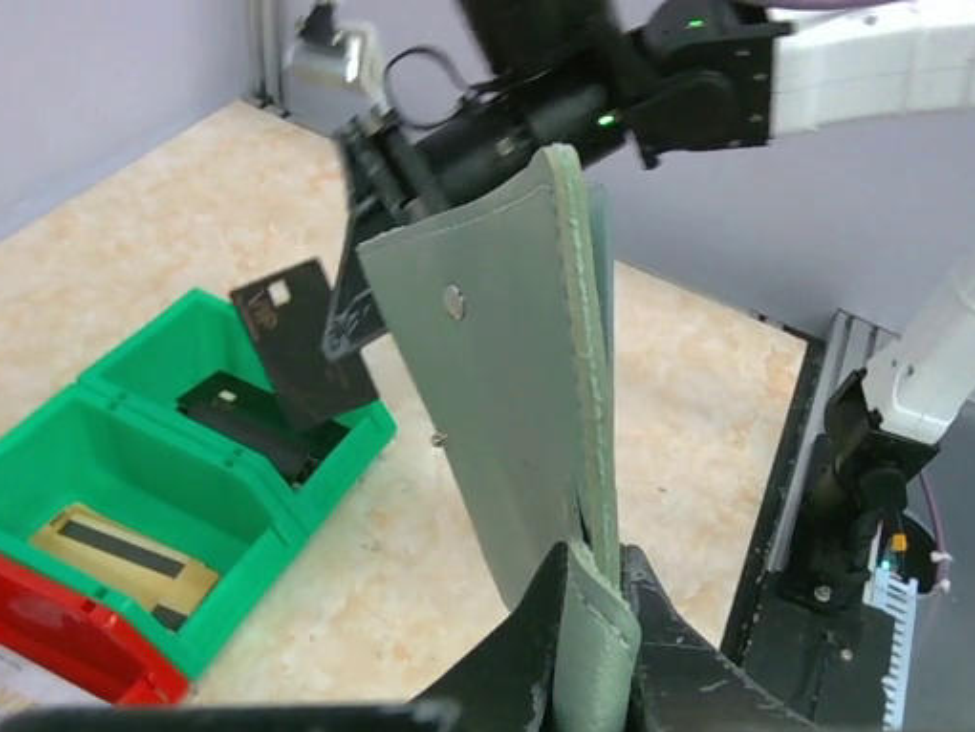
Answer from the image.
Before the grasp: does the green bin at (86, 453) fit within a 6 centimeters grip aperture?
no
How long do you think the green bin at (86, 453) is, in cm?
18 centimeters
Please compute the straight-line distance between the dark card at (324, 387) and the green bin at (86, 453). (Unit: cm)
22 centimeters
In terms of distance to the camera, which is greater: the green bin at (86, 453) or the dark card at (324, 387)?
the green bin
